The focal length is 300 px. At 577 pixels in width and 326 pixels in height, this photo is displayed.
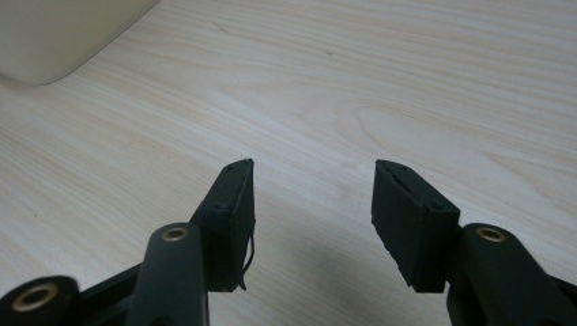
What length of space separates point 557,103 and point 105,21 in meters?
0.30

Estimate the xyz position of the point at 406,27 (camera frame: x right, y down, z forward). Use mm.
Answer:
(84, -96, 210)

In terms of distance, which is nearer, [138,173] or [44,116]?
[138,173]

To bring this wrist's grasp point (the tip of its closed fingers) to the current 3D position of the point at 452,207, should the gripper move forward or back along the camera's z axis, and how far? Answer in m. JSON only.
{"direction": "back", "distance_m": 0.042}

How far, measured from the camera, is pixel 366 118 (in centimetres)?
17.1

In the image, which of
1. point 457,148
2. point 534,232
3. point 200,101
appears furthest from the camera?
point 200,101

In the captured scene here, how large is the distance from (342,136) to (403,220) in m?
0.09

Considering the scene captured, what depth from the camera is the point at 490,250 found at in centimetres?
6.1

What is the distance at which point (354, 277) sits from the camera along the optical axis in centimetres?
12.7

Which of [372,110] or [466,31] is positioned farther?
[466,31]

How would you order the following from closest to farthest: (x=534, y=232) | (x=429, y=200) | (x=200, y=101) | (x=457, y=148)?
1. (x=429, y=200)
2. (x=534, y=232)
3. (x=457, y=148)
4. (x=200, y=101)

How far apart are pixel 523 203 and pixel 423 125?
5.9 centimetres

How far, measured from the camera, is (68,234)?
150mm

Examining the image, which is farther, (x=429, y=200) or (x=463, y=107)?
(x=463, y=107)

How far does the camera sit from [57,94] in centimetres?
20.7

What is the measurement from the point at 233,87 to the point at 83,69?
0.12m

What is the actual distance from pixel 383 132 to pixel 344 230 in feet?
0.20

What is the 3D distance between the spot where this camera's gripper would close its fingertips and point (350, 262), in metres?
0.05

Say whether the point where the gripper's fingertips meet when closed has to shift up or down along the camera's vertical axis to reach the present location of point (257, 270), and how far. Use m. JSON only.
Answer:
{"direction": "down", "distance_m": 0.042}

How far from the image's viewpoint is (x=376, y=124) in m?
0.17

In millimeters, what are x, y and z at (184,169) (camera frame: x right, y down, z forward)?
(-57, 4, 164)

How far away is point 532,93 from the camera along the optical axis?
169mm

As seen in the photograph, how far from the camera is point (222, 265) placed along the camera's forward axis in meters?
0.07

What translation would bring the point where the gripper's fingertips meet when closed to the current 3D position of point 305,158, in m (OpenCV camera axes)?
(0.001, -0.009, 0.048)

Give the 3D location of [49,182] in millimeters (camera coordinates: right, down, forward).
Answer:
(-136, 11, 168)

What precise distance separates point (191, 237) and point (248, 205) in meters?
0.02

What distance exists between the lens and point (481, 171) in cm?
14.7
